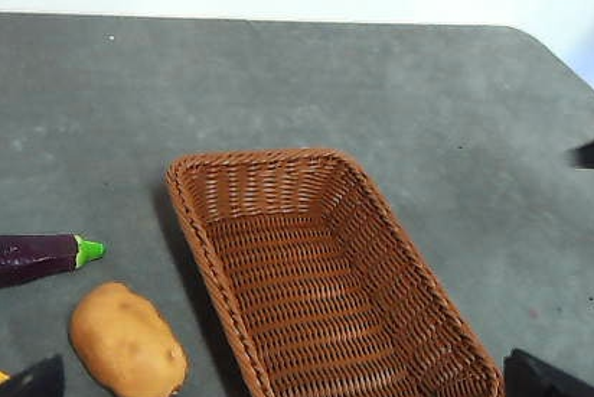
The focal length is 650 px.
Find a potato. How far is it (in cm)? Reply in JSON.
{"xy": [126, 345], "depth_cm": 43.4}
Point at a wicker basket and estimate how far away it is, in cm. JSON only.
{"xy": [364, 367], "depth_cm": 53.9}
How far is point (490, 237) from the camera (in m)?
0.718
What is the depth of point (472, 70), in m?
0.987
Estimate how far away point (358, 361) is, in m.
0.540
